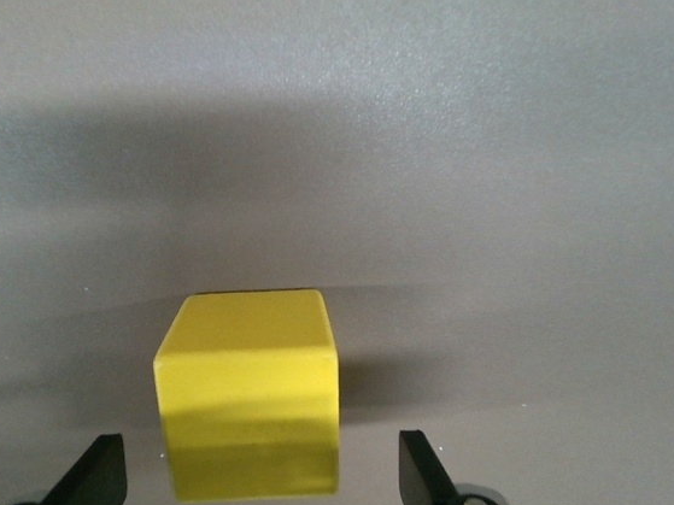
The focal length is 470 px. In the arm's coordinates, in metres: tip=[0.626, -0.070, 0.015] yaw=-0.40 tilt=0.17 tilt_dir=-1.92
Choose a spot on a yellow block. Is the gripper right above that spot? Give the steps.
Yellow block: at (246, 364)
Going straight down, the gripper lands at: (264, 413)
Offset right in the picture ≈ -0.002 m
Offset up in the picture ≈ 0.048 m
Picture right, in the arm's axes = (cos(yaw), sin(yaw)) = (cos(-0.40), sin(-0.40)) = (0.921, -0.389)
Picture up, in the arm's axes = (-sin(yaw), cos(yaw)) = (0.389, 0.921)
Move = offset right × picture right + offset up × picture up = -0.002 × (0.921, -0.389) + 0.048 × (0.389, 0.921) = (0.017, 0.045) m
Goal = tip + move = (0.626, -0.070) + (0.017, 0.045) = (0.643, -0.025) m
Length of the move = √(0.017² + 0.045²) = 0.048 m
Lined up (within 0.02 m)? 0.048 ≥ 0.02, so no
